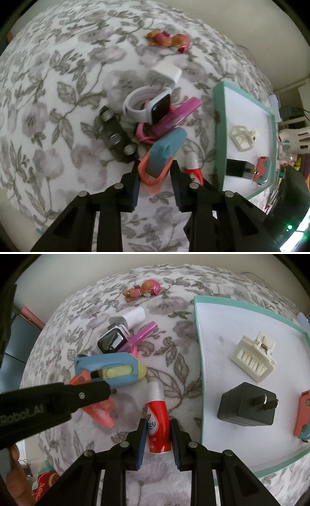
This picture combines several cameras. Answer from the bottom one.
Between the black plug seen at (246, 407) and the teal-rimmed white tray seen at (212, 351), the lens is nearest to the black plug.
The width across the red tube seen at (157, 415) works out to 2.1 centimetres.
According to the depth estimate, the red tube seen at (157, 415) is 11.1 centimetres from the camera.
